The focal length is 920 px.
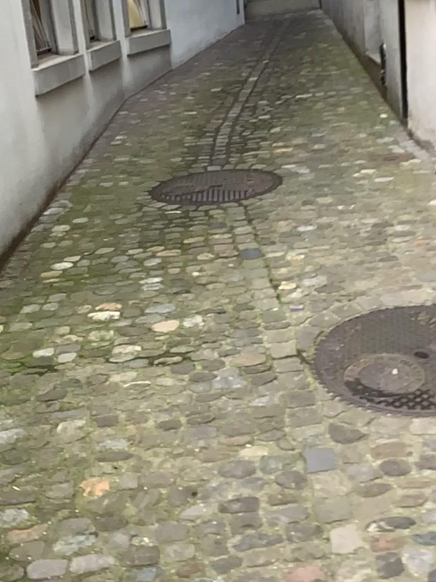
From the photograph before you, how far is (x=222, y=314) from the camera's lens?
351cm

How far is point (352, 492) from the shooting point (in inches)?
96.5

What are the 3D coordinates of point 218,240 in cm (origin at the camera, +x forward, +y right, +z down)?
(423, 0, -23)

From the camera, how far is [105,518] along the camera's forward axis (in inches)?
97.0

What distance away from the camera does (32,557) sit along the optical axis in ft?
7.72

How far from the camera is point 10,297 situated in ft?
12.8

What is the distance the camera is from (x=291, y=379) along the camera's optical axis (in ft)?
9.92

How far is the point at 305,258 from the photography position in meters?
3.93

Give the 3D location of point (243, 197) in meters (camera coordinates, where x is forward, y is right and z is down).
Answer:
(4.77, 0.14, -0.49)

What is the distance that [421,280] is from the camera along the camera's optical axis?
362 centimetres

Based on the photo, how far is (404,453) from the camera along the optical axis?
2583mm

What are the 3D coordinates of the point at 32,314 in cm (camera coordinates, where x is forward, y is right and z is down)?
(371, -75, 9)
